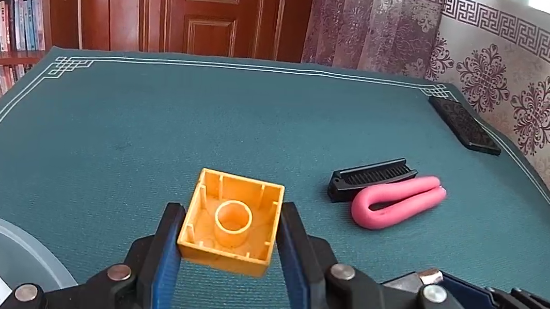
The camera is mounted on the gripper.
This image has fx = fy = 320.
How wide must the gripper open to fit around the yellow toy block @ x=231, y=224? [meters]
0.031 meters
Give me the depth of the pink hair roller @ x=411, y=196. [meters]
0.248 meters
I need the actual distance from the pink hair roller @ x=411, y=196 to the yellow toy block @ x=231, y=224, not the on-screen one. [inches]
8.5 inches
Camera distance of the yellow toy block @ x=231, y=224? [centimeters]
11.1 centimeters
